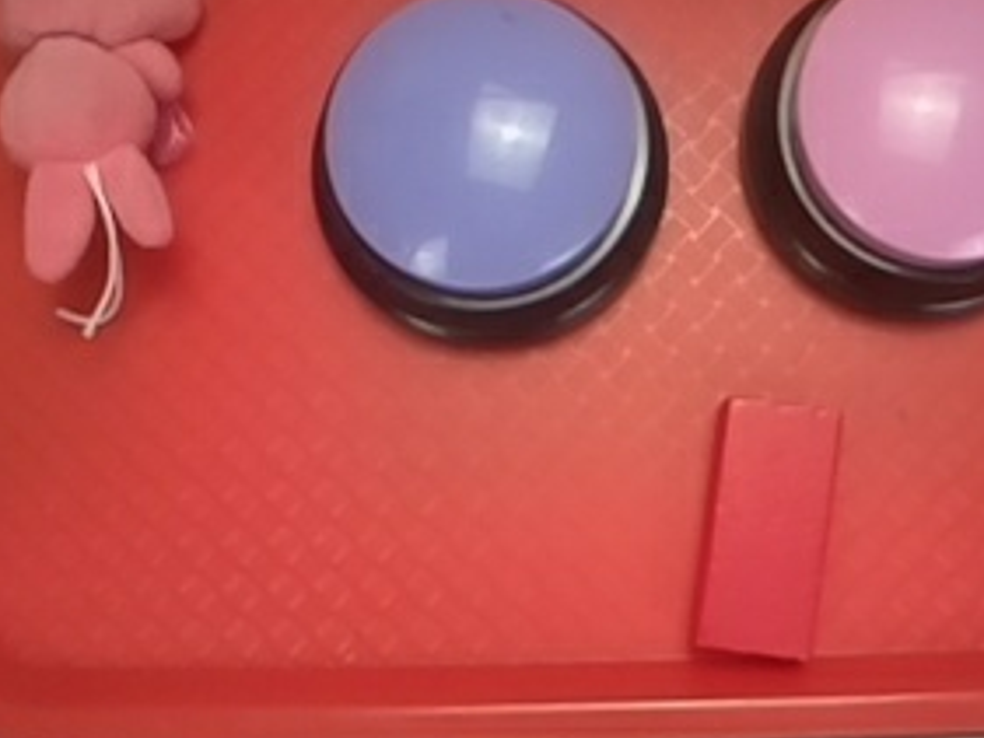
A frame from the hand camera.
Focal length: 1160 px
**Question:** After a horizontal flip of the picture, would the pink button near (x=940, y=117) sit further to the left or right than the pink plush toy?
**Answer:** left

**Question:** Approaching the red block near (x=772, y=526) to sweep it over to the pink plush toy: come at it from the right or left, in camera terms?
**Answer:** right

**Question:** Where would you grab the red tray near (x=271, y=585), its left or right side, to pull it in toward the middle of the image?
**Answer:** right

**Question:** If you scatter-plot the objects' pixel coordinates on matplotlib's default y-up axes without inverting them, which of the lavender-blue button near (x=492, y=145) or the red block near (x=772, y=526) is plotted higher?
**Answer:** the red block

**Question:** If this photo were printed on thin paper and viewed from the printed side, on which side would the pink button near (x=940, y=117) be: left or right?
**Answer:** right

